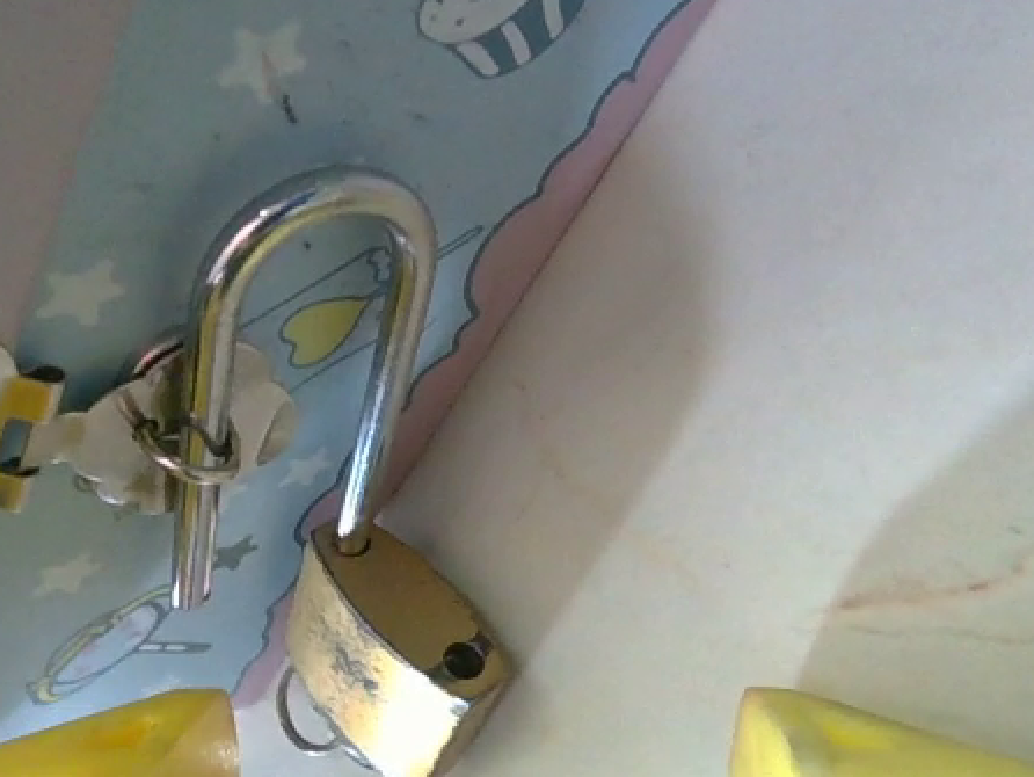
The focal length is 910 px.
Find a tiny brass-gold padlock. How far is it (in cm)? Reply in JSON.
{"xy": [404, 671], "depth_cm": 11.0}
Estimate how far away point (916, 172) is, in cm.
8.1
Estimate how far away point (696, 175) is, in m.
0.10
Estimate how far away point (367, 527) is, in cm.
11.5
